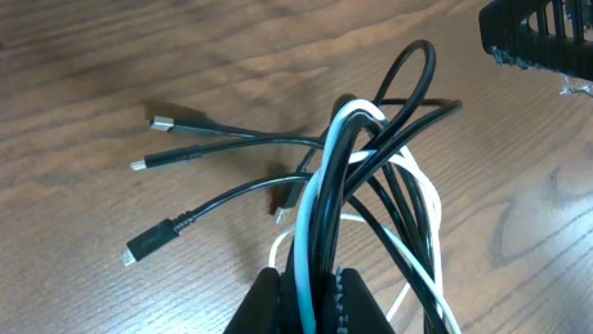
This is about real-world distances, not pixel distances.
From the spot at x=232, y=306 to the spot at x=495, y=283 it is 23.3 cm.
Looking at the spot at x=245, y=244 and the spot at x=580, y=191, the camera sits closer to the spot at x=245, y=244.
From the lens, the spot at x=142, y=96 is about 27.5 cm away.
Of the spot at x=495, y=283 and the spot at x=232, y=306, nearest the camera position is the spot at x=232, y=306.
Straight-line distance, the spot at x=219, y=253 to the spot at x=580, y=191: 36.7 cm.
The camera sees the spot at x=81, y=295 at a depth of 25.5 cm.
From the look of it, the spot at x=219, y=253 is 28.5 cm from the camera.
